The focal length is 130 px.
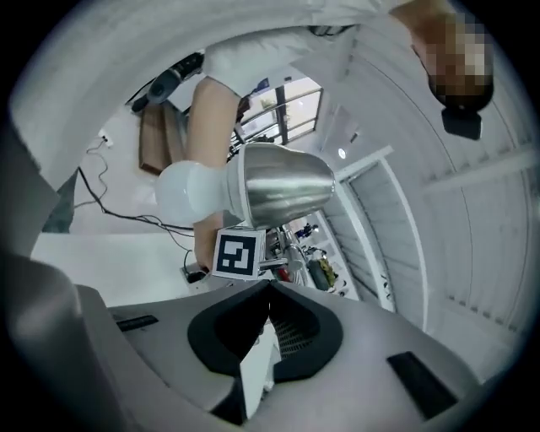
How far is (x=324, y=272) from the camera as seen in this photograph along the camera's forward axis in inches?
39.29

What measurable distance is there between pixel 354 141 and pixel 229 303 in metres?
6.051

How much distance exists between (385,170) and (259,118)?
4.589 metres

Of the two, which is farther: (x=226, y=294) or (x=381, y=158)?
(x=381, y=158)

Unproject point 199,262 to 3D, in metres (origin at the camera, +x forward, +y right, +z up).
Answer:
(0.191, -0.118, -0.079)

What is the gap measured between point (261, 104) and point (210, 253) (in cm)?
472.9

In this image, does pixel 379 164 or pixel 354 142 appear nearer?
pixel 379 164

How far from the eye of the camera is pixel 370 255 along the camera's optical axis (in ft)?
2.076

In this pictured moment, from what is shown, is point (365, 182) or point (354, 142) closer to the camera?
point (365, 182)

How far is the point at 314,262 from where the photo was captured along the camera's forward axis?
3.459ft

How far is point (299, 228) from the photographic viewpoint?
871 mm

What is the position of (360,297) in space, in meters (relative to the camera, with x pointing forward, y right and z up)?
(1.090, 1.003, -0.906)

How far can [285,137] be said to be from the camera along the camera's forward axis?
5.495m

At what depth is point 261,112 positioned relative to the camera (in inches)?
141.59

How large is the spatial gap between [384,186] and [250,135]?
16.279 feet

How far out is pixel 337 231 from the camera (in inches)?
43.98

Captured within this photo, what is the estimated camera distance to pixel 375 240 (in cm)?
112.1
